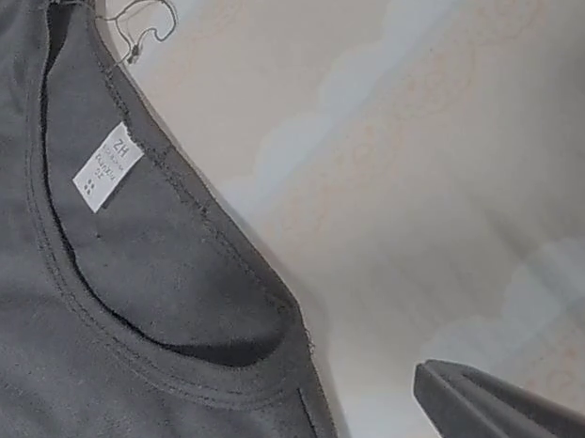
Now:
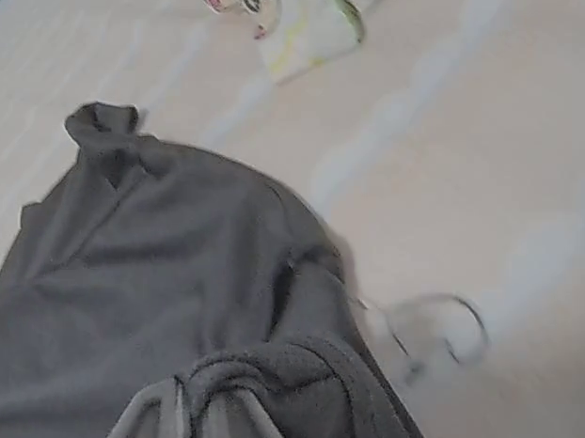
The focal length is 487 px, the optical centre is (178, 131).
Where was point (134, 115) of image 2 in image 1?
out of view
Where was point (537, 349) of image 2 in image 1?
[207, 20]
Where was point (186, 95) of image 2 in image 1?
out of view
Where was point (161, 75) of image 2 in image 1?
out of view
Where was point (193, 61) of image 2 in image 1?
out of view
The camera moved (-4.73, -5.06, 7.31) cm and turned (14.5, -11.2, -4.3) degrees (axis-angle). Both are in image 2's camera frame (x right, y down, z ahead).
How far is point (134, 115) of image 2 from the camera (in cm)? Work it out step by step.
In image 1: out of view, so can't triangulate
Depth by eye ≈ 30.9 cm
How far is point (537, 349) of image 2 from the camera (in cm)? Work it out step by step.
In image 1: (207, 20)
Lens distortion: too large to triangulate
Depth by eye ≈ 10.4 cm
